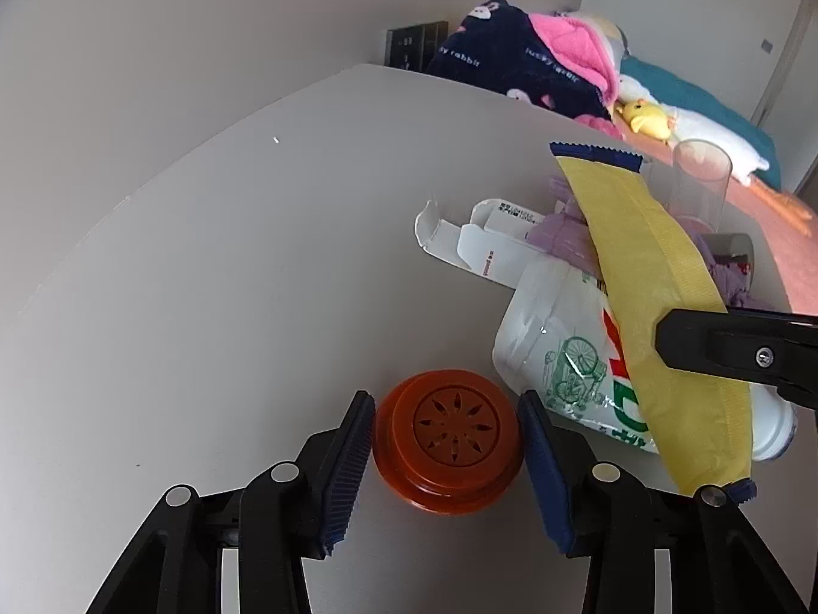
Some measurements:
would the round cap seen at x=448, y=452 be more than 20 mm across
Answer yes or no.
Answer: yes
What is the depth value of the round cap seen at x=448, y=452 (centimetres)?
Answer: 9.1 cm
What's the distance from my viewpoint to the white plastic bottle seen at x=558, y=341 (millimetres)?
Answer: 113 mm
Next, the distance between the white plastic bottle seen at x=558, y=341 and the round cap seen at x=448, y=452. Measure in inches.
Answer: 1.9 in
